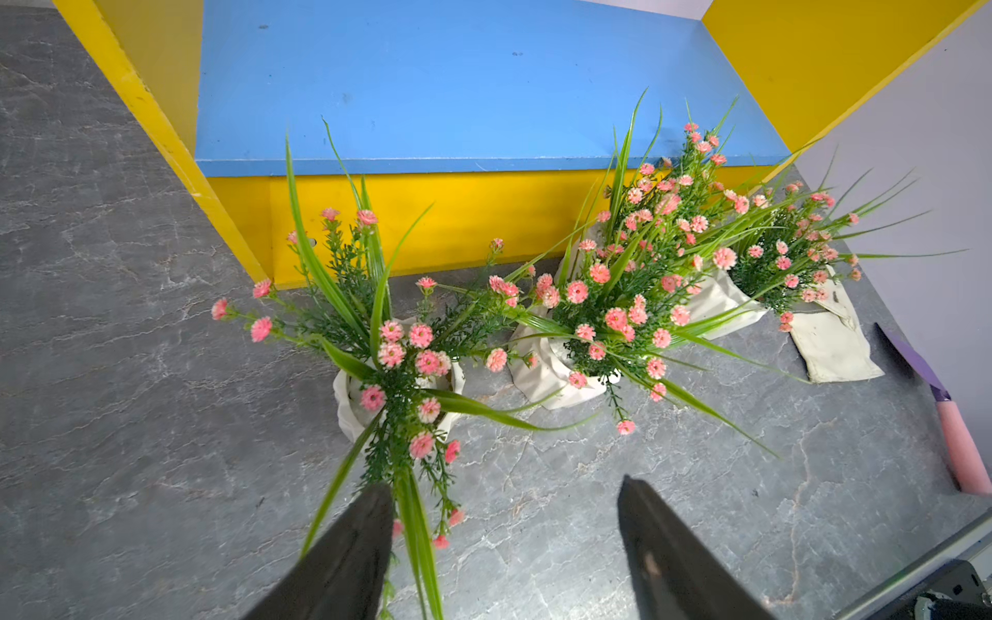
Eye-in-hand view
Depth of the blue board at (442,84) from the viewer? Round it. Spell it out.

twenty-six centimetres

Depth of the white pot at (539,380) from the viewer? Round it. Spell it out.

twenty-nine centimetres

Relative to the TCP, is the white pot at (539,380) off to the right? Return a boolean.

true

which direction should the robot hand go, and how much, to face the blue board straight on
Round it. Spell it out.

four centimetres to the left, eleven centimetres up

